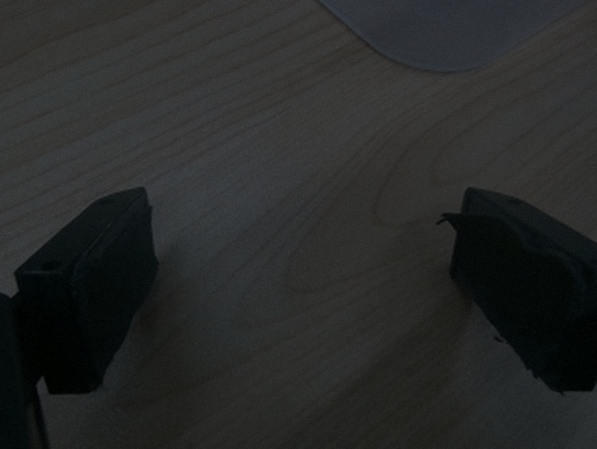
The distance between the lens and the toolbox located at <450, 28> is 0.142 meters.
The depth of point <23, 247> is 0.102 meters.
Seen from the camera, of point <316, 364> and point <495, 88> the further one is point <495, 88>.
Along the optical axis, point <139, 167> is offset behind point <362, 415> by 0.023 meters.
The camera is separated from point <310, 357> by 0.095 meters.
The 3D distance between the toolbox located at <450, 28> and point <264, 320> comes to 0.117 meters.
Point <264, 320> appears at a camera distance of 0.098 meters.
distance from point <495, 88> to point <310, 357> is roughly 0.103 meters
